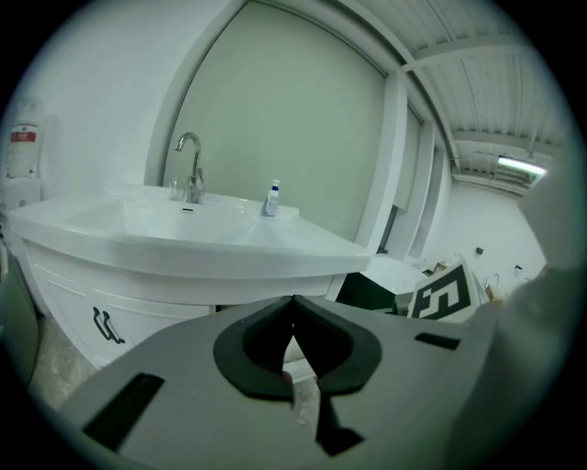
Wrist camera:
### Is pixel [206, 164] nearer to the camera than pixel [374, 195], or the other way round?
pixel [206, 164]

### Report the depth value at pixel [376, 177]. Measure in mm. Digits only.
1104

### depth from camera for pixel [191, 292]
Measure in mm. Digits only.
211

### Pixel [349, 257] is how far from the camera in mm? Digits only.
285

